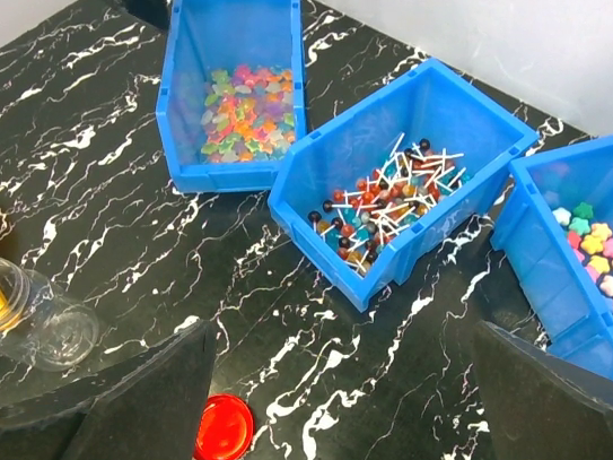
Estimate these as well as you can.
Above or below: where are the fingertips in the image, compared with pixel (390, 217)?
below
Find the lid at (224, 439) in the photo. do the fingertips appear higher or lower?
higher
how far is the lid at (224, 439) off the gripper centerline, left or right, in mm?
114 mm left
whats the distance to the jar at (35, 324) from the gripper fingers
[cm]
34.0 cm
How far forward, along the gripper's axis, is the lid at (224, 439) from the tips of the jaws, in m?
0.067 m
